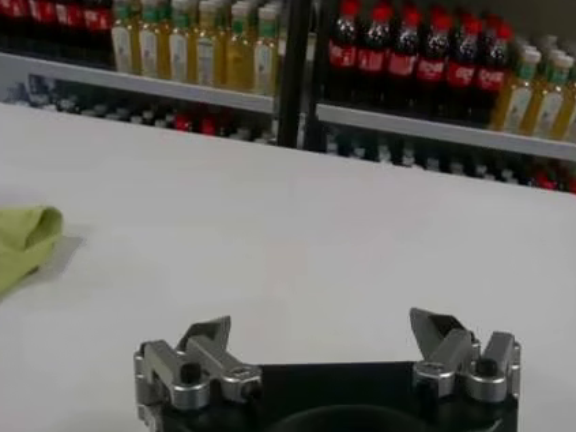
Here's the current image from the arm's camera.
Operator: does the point at <147, 335> exceed 10 cm in distance from the camera
Return a boolean.
Robot: True
Operator: Is the point at <36, 216> at a shallower depth than the point at <248, 329>? Return a boolean.
Robot: False
Operator: How far does the camera sit from the point at <478, 104>?
Robot: Around 107.6 cm.
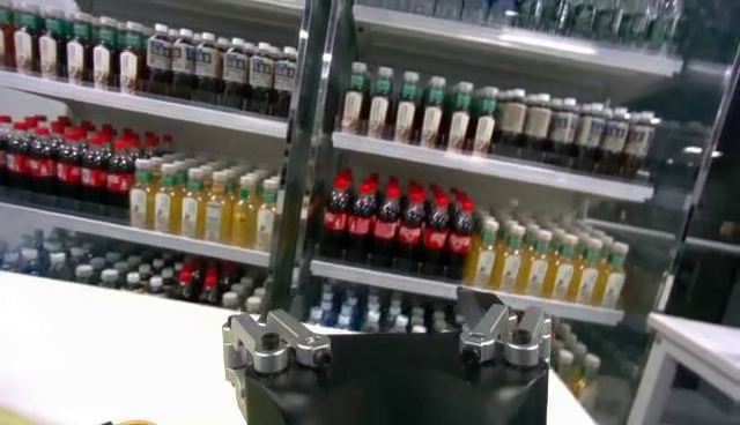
Operator: does the point at <191, 91> exceed 80 cm in distance from the camera
Return a boolean.
Robot: True
Operator: How far does the camera sit from the point at <602, 59>?
Robot: Around 101.0 cm.
